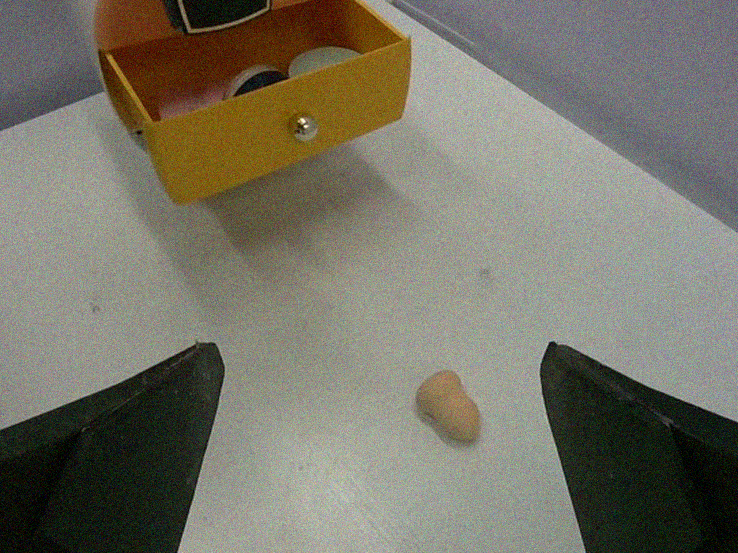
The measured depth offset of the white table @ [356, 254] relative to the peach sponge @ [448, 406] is 12 centimetres.
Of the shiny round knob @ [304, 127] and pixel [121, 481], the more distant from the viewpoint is the shiny round knob @ [304, 127].
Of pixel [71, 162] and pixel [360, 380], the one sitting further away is pixel [71, 162].
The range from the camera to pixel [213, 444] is 41 centimetres.
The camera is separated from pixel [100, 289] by 48 centimetres.
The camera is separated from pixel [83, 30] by 44 centimetres.
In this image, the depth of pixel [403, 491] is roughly 39 centimetres.
